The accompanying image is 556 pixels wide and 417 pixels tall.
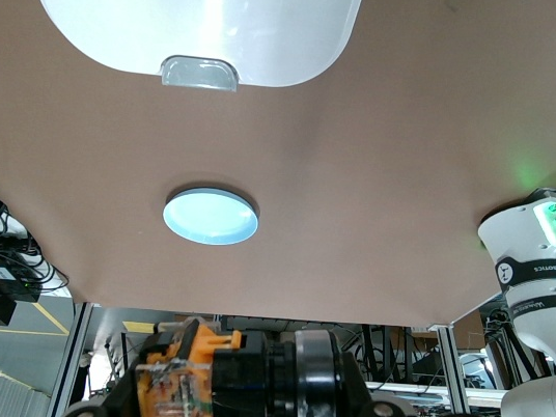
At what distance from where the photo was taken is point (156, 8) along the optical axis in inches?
11.99

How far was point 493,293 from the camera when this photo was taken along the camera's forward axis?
1.125m

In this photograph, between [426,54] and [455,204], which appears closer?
[426,54]

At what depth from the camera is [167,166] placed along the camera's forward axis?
700mm

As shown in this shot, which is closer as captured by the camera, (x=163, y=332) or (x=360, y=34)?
(x=163, y=332)

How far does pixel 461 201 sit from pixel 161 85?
1.884 ft

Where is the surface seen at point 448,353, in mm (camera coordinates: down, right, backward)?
(508, 598, -1394)

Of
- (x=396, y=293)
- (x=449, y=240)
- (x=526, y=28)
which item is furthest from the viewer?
(x=396, y=293)

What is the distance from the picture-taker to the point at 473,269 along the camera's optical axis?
1003 millimetres

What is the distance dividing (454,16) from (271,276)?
752 mm

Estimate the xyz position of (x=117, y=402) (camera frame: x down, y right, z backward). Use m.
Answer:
(0.058, -0.048, -0.117)

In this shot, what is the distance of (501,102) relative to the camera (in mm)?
568

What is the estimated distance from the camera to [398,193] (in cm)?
75.0

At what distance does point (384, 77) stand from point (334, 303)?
32.13 inches

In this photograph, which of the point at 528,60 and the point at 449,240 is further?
the point at 449,240

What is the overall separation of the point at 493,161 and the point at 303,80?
460 mm

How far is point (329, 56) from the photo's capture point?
13.42 inches

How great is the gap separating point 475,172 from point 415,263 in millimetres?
351

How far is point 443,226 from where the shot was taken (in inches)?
33.22

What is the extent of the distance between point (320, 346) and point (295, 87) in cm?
47.2

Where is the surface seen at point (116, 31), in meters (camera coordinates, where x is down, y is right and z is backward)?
(-0.142, -0.129, -0.322)

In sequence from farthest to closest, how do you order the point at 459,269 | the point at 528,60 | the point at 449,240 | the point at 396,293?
1. the point at 396,293
2. the point at 459,269
3. the point at 449,240
4. the point at 528,60

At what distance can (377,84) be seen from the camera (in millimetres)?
548
